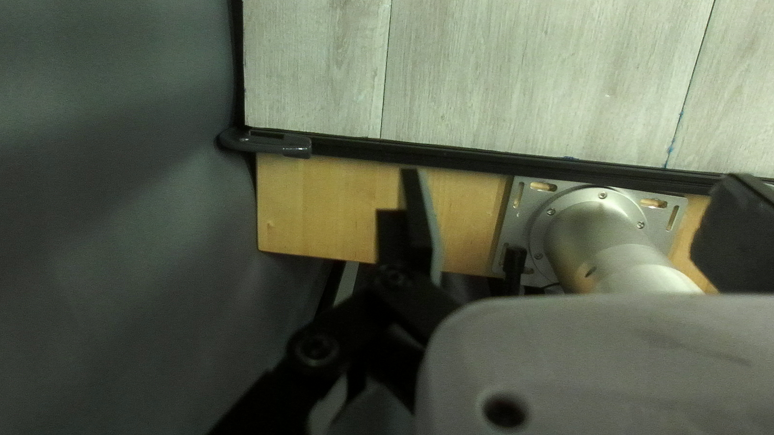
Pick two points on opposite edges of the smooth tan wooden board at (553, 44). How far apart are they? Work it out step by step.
Real size ~ 30.3 cm
Edges: (390, 31), (696, 57)
Size in pixels = sqrt((696 - 390)**2 + (57 - 31)**2) = 307 px
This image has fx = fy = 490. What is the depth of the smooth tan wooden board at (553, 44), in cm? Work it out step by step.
Distance from the camera = focal length * real size / size in pixels = 490 * 30.3 / 307 = 48.4 cm
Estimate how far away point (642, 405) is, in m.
0.07
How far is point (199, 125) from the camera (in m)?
0.48
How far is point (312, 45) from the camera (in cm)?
51.8
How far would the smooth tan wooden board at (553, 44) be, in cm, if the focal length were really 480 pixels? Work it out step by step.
Distance from the camera = focal length * real size / size in pixels = 480 * 30.3 / 307 = 47.4 cm
